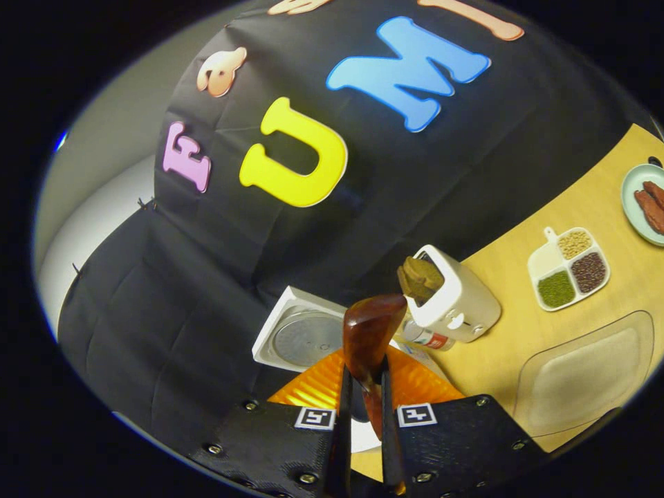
### Check which of the holder at (x=463, y=301) and the spot at (x=420, y=153) is farther from the camera.
The spot at (x=420, y=153).

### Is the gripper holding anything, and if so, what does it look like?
It is holding a glossy, dark reddish-brown object with a wide, flattened end.

### Check whether the distance from the camera to the spot at (x=297, y=339) exceeds 70cm. Return a boolean.
False

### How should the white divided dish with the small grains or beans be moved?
Keep it level to avoid spilling

### the depth at the spot at (x=420, y=337)? Roughly is fine.
39cm.

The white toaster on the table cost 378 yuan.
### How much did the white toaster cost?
378 yuan

### Find the depth of the spot at (x=369, y=331). Roughly is fine.
8cm.

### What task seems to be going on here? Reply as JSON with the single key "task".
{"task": "moving a glossy brown utensil-like object with a gripper at a table set with food items"}

